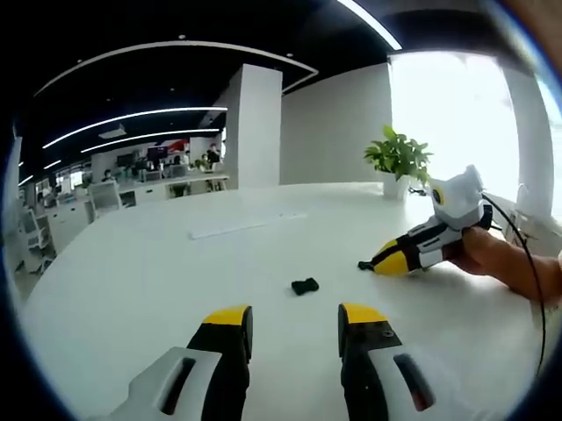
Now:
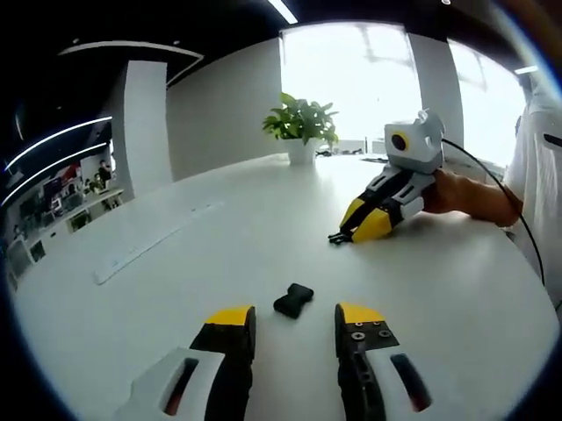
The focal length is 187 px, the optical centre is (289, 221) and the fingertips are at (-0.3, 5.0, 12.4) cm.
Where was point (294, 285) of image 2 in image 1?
[311, 279]
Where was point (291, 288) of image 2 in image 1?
[309, 279]
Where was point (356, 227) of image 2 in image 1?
[381, 261]
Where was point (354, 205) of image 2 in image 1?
[389, 244]
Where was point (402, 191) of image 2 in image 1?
[428, 241]
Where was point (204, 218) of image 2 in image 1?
[286, 224]
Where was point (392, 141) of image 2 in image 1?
[433, 195]
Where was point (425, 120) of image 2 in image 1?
[462, 178]
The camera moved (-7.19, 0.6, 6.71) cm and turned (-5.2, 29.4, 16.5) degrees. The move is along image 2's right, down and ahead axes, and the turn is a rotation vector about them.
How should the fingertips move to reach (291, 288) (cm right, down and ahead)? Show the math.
In image 1: (309, 279)
Lens distortion: small
Corrected for the turn = (309, 279) rotated by (5.2, -29.4, -16.5) degrees = (225, 270)
Disparity in x = 225 - 291 = -66 px
Pixels from centre = 225 - 289 = -64 px
Depth = (focal length · move right - pixels from centre · move ahead) / disparity = (187 · (-7.19) - (-64) · 6.71) / (-66) = (-1344.53 - (-429.44)) / (-66) = -915.09 / (-66) = 13.9 cm
Right of the camera ≈ 0.2 cm
Down from the camera ≈ 5.2 cm
From the fingertips = (right, down, depth) - fingertips = (0.2, 5.2, 13.9) - (-0.3, 5.0, 12.4) = (0.5, 0.2, 1.5) cm
Between the fingers? maybe
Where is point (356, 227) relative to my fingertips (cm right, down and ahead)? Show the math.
In image 1: (381, 261)
Lens distortion: too large to triangulate
Depth ≈ 23.1 cm
Right of the camera ≈ 8.6 cm
Down from the camera ≈ 0.8 cm
From the fingertips = (right, down, depth) - fingertips = (8.6, 0.8, 23.1) - (-0.3, 5.0, 12.4) = (8.9, -4.2, 10.7) cm
Between the fingers? no
